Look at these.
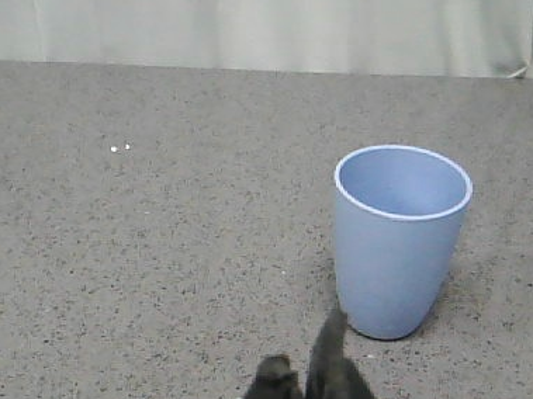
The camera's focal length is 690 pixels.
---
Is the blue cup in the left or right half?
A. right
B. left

A

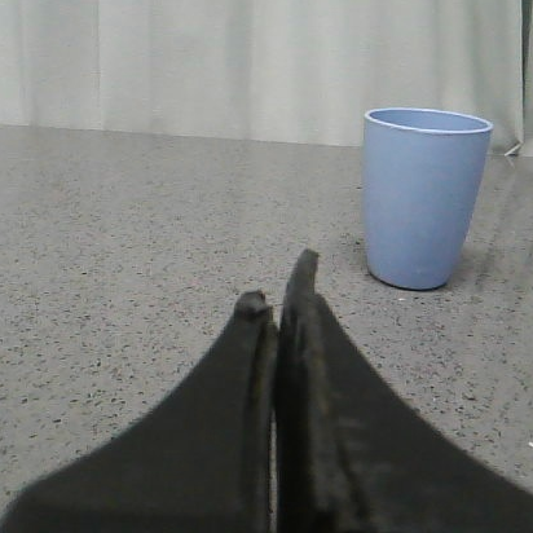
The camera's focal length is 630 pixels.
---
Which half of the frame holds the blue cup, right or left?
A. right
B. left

A

